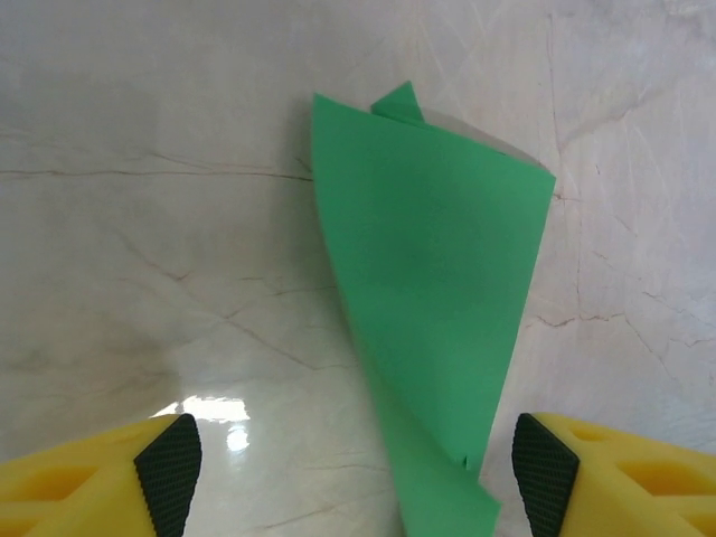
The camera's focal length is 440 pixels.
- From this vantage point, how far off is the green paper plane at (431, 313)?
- 13.7 cm
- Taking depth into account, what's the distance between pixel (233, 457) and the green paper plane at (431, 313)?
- 7.0 cm
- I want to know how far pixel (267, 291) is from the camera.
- 10.8 cm
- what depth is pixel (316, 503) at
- 13.4 cm
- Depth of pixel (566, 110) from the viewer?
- 14.8 cm
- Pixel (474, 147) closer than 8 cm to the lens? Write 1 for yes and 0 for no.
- 0
